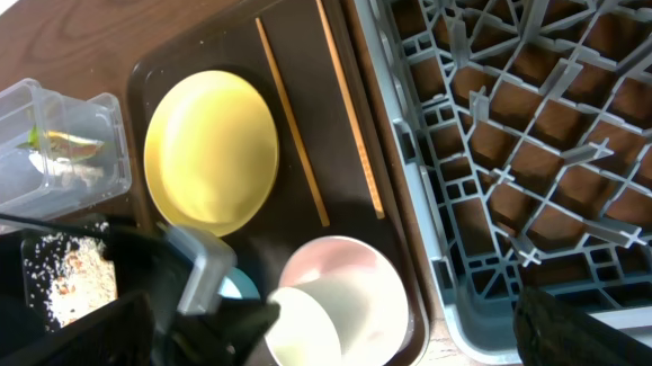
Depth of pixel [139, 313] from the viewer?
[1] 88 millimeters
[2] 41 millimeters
[1]
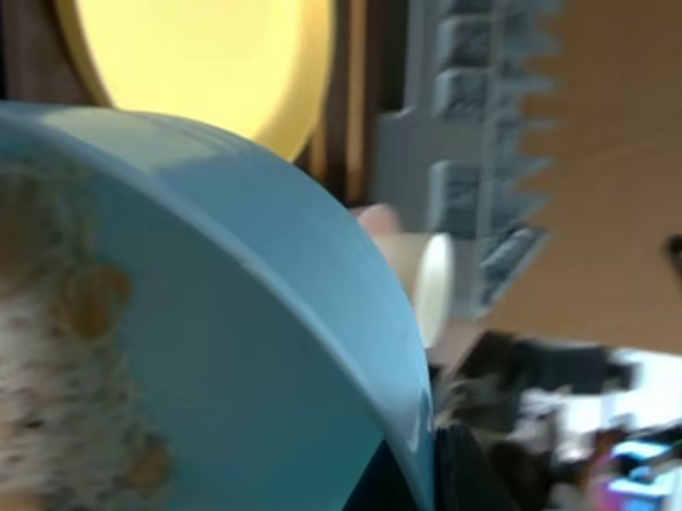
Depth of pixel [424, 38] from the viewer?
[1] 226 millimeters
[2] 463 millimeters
[2]
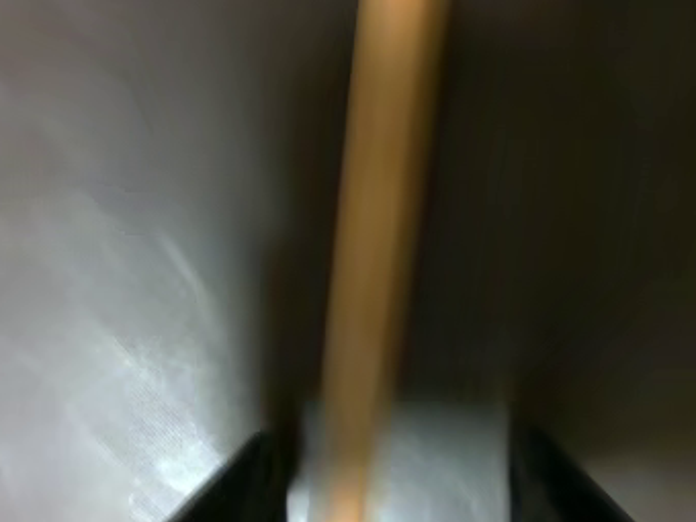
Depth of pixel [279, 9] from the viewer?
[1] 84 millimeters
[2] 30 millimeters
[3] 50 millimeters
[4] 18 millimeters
[1]
